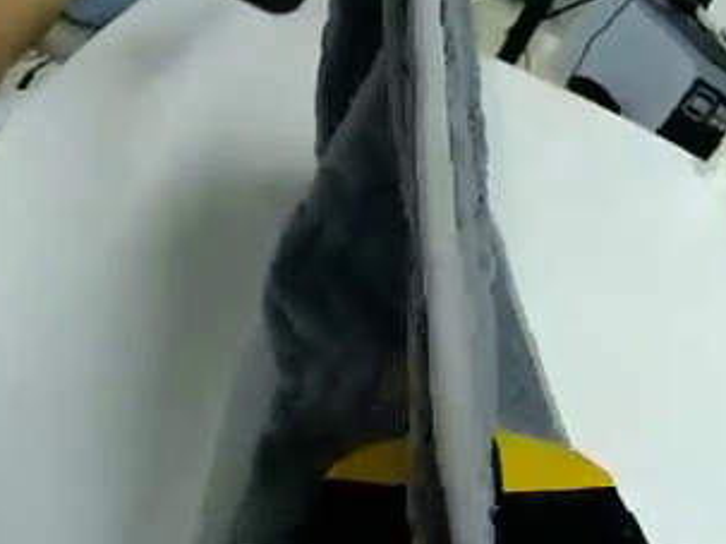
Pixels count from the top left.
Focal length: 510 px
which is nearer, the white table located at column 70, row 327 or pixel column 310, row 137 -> white table located at column 70, row 327
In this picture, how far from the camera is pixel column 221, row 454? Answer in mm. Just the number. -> 193
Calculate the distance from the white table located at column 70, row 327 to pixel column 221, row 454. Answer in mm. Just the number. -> 87
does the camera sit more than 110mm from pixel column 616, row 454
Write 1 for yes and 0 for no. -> 1
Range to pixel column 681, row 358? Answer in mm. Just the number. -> 320
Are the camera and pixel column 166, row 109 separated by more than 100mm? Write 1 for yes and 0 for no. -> 1
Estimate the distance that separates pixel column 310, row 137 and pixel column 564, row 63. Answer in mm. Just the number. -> 2793
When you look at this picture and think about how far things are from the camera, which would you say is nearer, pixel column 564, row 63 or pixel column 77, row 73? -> pixel column 77, row 73
